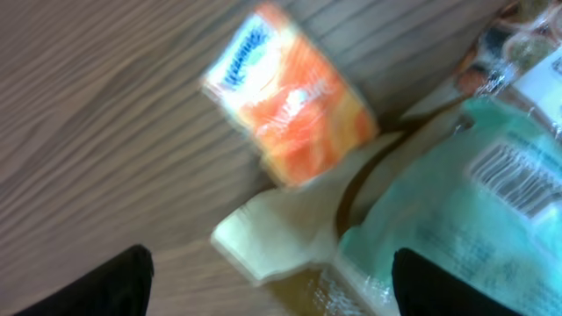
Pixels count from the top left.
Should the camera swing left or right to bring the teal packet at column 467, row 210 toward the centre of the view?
right
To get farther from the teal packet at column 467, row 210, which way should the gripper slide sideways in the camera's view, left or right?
left
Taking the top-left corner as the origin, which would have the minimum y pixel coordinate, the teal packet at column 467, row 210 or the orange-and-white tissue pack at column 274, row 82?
the orange-and-white tissue pack
